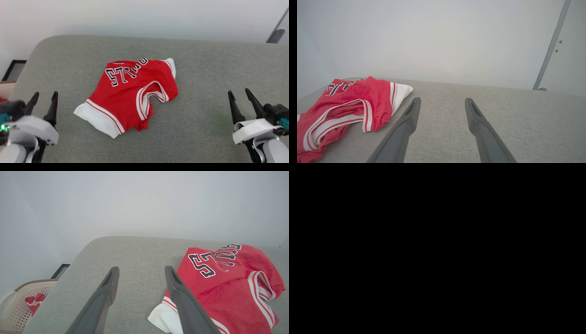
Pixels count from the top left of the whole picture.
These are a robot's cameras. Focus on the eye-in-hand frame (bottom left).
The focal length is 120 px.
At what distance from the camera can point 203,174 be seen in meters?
0.415

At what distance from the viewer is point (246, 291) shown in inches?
7.93

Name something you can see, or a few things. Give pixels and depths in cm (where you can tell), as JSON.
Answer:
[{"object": "garment", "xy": [229, 281], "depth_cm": 21.9}, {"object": "beige lattice basket", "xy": [15, 305]}]

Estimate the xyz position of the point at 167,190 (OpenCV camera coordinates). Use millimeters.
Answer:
(92, -250, 454)

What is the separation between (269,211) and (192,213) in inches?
14.26

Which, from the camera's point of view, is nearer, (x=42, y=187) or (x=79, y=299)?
(x=79, y=299)

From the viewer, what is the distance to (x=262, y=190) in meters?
0.438

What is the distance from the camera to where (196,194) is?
46.1 cm

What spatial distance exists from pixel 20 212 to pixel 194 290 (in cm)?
74.0

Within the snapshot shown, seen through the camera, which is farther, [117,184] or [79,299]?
[117,184]

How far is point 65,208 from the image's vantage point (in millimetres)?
512

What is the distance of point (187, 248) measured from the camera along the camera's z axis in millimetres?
395

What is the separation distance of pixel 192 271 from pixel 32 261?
75.8 centimetres

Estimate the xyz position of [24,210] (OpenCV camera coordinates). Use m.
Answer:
(-0.549, -0.192, 0.491)

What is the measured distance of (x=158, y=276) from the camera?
30.2 centimetres

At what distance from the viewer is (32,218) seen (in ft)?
1.742

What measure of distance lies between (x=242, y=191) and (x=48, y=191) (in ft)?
2.640

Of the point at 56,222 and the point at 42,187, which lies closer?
the point at 42,187
